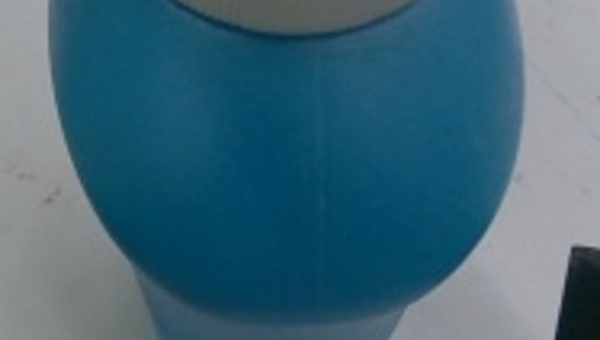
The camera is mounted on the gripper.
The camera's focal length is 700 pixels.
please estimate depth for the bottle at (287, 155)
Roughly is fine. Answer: 6 cm
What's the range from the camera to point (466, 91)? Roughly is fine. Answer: 7 cm
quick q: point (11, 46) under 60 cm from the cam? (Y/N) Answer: Y
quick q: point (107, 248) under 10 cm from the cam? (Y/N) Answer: N
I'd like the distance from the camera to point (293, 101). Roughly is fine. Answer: 6 cm
